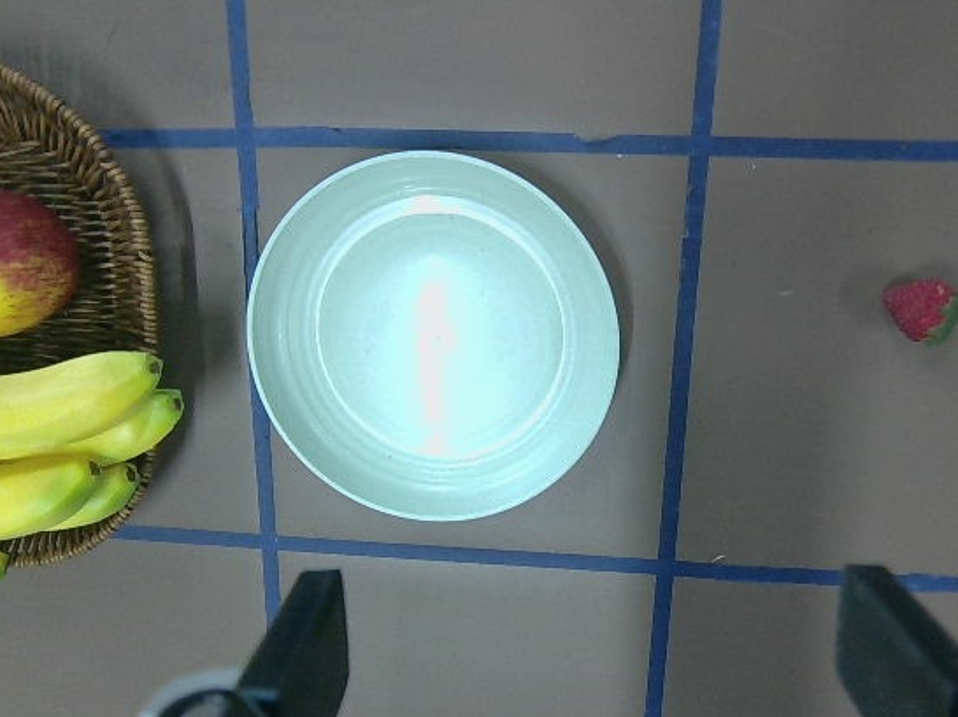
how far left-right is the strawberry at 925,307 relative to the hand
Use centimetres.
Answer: My estimate is 17.5 cm right.
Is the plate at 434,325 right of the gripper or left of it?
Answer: Looks like left.
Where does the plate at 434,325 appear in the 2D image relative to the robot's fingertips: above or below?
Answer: The plate at 434,325 appears above the robot's fingertips in the 2D image.
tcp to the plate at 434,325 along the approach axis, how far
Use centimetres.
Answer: Around 29.3 cm forward.
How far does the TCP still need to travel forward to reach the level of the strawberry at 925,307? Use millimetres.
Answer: It's 256 mm.
